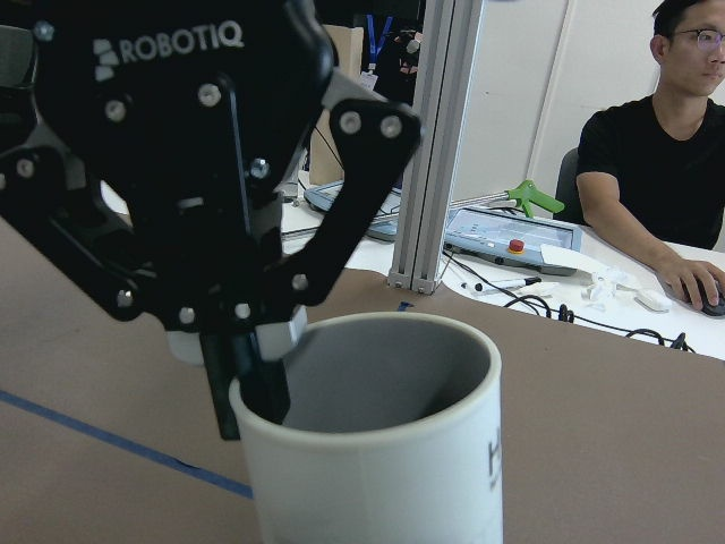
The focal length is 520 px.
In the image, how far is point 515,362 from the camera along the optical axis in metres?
0.61

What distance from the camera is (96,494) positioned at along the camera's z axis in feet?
1.34

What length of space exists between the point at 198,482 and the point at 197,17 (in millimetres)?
379

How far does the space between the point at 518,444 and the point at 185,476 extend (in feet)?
0.98

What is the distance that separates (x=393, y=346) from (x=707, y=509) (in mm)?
403

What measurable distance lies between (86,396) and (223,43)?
17.91 inches

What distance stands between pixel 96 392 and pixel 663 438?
0.56 m

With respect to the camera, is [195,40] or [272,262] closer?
[195,40]

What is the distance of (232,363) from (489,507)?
0.10 meters

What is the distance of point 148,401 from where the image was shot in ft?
1.65

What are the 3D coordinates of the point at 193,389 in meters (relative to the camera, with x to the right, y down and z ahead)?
(-0.170, 0.119, 0.523)

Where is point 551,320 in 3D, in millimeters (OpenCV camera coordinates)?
(248, 66, 696)

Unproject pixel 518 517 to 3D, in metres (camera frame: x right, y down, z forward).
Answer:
(0.125, 0.200, 0.424)

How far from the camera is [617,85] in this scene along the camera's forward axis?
2.21 m

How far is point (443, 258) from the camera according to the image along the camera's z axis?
106.6 centimetres

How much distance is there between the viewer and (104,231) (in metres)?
0.18

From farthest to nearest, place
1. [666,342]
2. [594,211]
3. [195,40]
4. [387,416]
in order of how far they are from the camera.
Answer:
[594,211] → [666,342] → [387,416] → [195,40]

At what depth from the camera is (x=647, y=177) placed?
1342 millimetres

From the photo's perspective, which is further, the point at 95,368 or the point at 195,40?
the point at 95,368

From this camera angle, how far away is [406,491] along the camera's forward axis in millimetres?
144

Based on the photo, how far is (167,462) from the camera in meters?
0.44

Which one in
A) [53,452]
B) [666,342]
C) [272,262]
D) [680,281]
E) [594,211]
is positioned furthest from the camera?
[594,211]

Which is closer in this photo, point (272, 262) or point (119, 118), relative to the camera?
point (119, 118)
